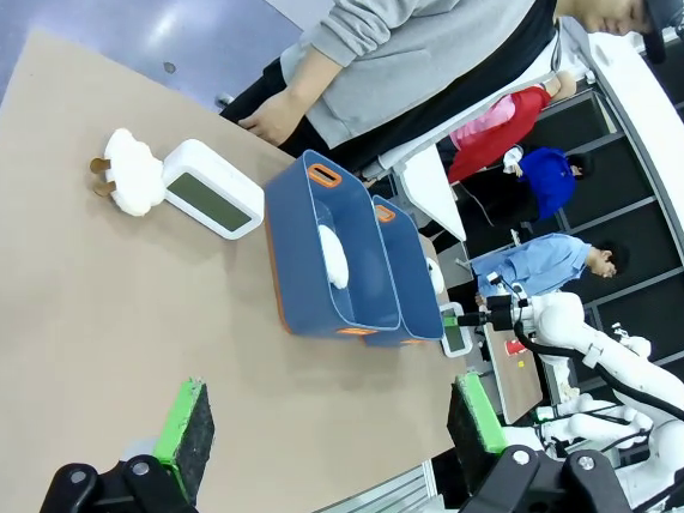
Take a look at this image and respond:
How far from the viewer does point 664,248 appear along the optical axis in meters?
3.183

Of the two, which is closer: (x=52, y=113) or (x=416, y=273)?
(x=52, y=113)

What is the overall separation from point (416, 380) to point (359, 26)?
69.2 centimetres

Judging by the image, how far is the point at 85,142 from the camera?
16.54 inches

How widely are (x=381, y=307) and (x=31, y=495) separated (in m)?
0.589

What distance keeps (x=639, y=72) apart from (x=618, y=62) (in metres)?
0.227

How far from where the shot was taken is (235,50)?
7.899 feet

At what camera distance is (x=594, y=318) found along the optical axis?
349.1 cm

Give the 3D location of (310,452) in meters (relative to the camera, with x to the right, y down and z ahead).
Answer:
(-0.041, 0.265, 0.546)

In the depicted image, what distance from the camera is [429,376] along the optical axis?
3.119 feet

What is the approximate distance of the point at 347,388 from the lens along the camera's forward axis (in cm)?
67.3

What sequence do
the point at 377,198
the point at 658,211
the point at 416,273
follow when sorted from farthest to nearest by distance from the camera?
1. the point at 658,211
2. the point at 416,273
3. the point at 377,198

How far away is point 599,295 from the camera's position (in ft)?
11.459

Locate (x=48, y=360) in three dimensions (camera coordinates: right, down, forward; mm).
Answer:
(-256, 88, 311)

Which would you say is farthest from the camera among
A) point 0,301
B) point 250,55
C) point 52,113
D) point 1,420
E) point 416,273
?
point 250,55

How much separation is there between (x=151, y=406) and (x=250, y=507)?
16.8 cm

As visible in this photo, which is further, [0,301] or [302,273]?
[302,273]

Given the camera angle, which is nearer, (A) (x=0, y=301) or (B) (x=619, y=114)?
(A) (x=0, y=301)

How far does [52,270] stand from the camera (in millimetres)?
343

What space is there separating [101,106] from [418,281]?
690mm

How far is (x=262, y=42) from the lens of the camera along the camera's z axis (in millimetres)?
2728

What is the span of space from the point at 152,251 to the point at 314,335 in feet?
0.842

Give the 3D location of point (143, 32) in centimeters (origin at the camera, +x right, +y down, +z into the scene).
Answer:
(-96.8, -111.0, 178.5)
